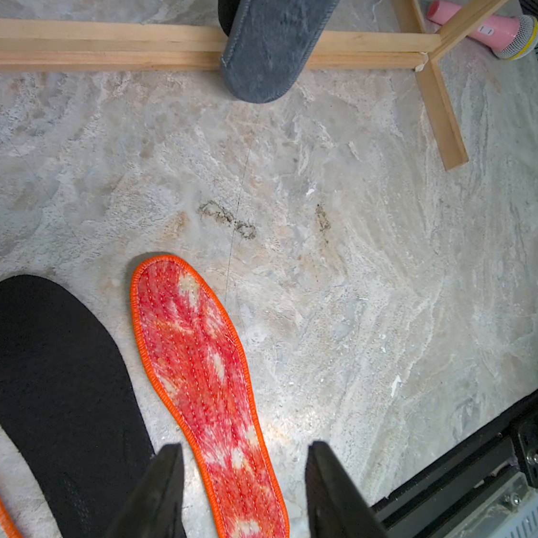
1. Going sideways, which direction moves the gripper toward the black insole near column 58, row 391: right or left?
Left
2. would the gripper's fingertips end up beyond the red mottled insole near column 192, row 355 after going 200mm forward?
Yes
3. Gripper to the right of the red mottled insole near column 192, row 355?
Yes
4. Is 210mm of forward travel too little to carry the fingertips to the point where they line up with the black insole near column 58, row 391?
No
